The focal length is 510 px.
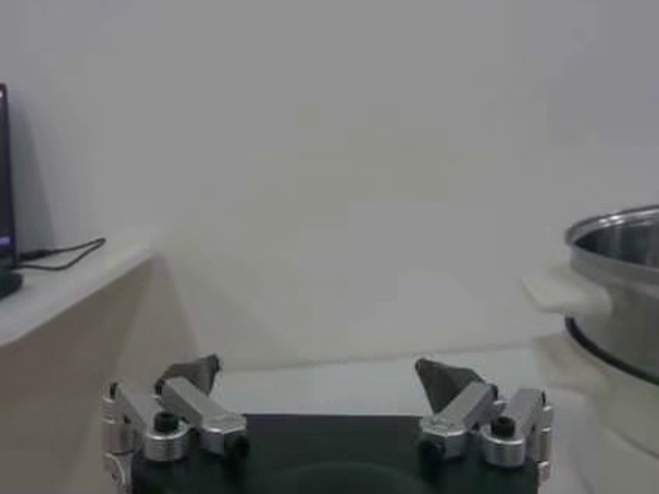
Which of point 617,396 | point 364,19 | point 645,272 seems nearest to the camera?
point 645,272

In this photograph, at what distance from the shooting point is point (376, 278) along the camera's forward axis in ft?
2.41

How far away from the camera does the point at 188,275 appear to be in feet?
2.44

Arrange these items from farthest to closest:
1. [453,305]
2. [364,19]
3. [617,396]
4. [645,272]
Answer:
[453,305], [364,19], [617,396], [645,272]

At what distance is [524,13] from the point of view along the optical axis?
0.67 metres

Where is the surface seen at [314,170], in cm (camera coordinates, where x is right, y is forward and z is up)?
(-2.2, 71.3, 10.7)

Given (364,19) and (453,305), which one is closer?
(364,19)

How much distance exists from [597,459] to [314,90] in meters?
0.53

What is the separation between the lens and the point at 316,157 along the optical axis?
0.71 m

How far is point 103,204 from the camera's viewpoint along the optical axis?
734 mm

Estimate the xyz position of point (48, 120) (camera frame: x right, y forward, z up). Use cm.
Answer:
(-40.9, 71.9, 18.4)

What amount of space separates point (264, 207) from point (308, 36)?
238 mm

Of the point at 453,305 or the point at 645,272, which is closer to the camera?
the point at 645,272

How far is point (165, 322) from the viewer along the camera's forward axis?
0.76m

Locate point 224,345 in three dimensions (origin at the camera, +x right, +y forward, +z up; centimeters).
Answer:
(-15.8, 75.9, -14.7)

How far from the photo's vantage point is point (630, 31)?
66.2cm

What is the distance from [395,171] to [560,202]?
0.22 m

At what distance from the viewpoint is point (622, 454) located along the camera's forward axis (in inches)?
14.46

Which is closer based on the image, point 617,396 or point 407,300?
point 617,396

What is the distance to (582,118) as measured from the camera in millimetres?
683

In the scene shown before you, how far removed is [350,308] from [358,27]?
384 mm

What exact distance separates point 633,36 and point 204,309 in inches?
26.61

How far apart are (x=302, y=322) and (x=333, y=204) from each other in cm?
17.7
